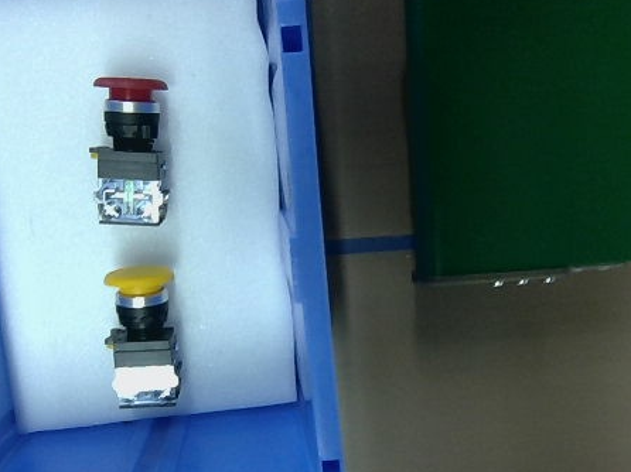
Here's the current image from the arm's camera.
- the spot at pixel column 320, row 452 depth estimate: 0.291 m
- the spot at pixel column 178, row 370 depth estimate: 0.379 m
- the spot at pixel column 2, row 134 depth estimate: 0.363 m
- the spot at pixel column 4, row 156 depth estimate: 0.365 m
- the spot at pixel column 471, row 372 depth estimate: 0.440 m
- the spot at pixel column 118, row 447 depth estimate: 0.365 m
